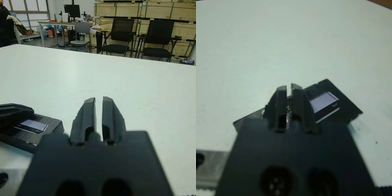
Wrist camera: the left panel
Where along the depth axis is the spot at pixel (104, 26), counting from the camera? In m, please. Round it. The camera depth at the spot at pixel (104, 26) is 3.0 metres.
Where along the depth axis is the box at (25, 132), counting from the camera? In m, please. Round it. The camera depth at the box at (25, 132) is 0.2 metres.
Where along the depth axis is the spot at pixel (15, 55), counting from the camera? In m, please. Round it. The camera depth at the spot at pixel (15, 55) is 0.6 metres.
